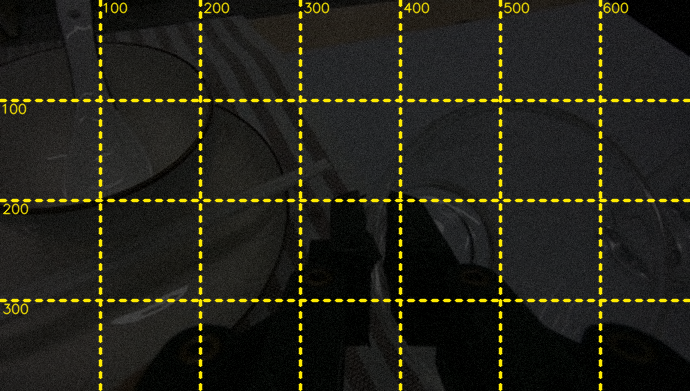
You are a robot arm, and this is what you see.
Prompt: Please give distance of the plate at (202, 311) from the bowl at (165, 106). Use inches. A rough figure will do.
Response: 5

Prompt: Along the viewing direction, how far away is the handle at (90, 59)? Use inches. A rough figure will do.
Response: 7

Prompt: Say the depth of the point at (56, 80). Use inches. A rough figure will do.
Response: 7

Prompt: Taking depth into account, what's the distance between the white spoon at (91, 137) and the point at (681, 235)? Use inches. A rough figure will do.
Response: 14

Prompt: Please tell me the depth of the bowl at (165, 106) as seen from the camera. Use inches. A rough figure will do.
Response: 8

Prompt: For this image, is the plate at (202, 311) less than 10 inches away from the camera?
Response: Yes.

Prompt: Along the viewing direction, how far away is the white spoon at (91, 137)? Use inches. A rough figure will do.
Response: 7

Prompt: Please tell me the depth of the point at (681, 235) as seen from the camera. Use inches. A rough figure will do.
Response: 9

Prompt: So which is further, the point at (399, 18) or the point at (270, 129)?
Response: point at (399, 18)

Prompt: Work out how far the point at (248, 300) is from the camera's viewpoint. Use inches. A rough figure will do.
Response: 7

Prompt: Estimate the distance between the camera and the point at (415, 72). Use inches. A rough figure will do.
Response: 13

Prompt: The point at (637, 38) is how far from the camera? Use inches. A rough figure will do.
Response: 17

